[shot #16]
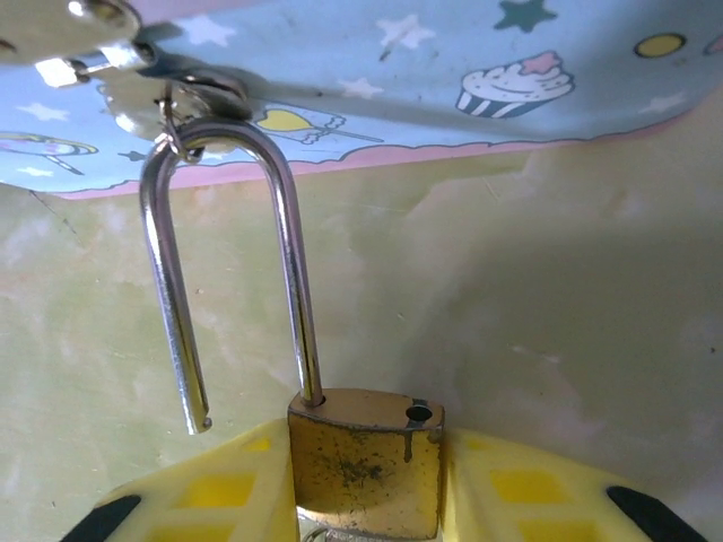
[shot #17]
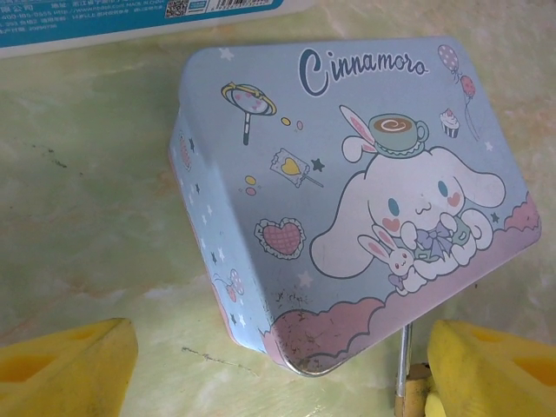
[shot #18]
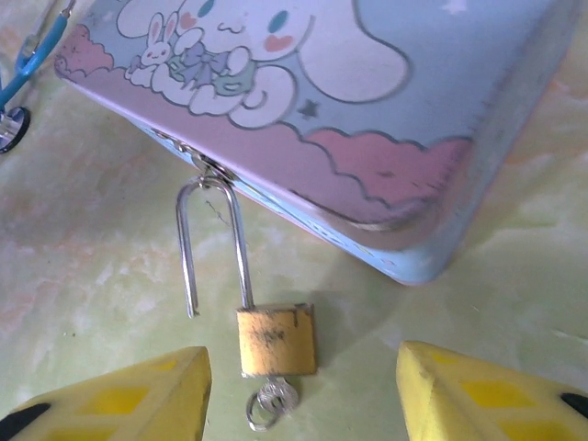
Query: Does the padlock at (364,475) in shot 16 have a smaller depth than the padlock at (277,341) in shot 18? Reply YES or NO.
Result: YES
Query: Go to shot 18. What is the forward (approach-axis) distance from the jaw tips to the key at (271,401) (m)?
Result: 0.031 metres
